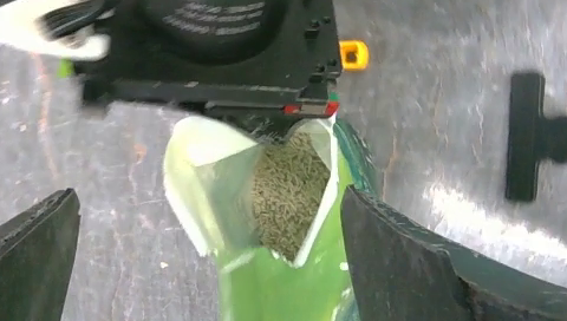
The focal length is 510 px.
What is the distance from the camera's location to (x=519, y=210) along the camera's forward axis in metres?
0.43

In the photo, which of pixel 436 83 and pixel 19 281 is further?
pixel 436 83

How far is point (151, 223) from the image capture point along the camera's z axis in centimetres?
55.4

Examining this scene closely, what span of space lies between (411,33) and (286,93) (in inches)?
11.76

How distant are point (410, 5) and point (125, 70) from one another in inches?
13.24

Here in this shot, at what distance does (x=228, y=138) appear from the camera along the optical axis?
0.715ft

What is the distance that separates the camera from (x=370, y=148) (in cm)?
46.6

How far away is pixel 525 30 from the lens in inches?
16.44

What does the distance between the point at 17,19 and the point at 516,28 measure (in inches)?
15.00

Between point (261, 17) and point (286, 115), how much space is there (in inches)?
1.68

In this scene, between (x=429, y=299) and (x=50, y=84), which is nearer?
(x=429, y=299)

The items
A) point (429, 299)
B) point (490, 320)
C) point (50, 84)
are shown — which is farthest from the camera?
point (50, 84)

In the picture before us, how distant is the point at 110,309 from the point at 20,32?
493 mm

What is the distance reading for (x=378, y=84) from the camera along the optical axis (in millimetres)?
458

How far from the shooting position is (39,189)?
23.89 inches

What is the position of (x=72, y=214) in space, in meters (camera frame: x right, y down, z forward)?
(-0.059, 0.015, 0.138)

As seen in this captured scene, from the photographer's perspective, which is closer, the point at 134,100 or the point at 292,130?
the point at 134,100

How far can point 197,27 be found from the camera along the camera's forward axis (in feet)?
0.51

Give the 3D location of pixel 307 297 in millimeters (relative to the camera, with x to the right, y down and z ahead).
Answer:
(11, 67, 256)

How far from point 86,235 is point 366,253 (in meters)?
0.53

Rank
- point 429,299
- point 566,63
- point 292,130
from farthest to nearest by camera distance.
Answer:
point 566,63 > point 292,130 > point 429,299

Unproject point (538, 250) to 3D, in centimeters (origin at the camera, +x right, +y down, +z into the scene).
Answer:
(19.6, 7.0, 43.0)

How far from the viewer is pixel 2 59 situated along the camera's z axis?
2.000 ft
